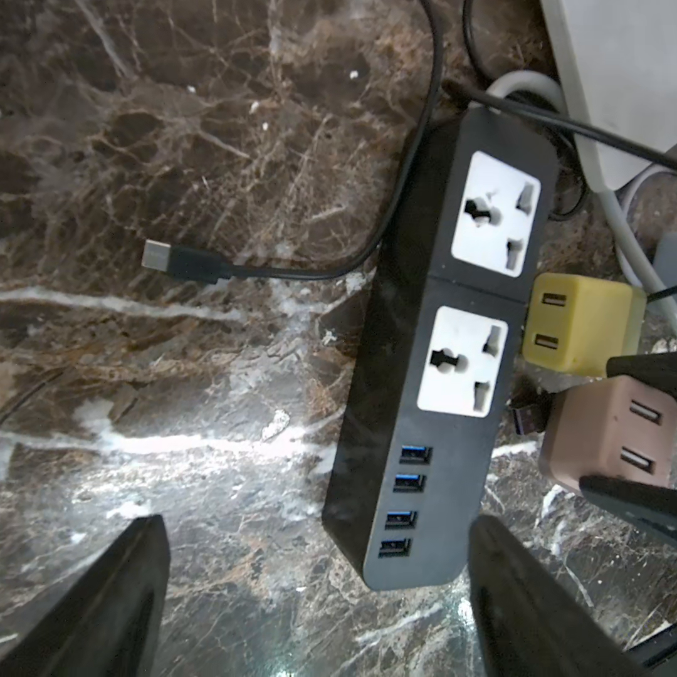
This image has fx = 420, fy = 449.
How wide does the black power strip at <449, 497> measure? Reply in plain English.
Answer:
The physical width of the black power strip at <449, 497> comes out to 5.7 cm.
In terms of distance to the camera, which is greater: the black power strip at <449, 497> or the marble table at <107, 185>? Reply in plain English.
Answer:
In this photo, of the black power strip at <449, 497> and the marble table at <107, 185>, the more distant one is the black power strip.
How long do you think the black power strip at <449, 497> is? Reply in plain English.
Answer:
The longest measurement of the black power strip at <449, 497> is around 15.5 cm.
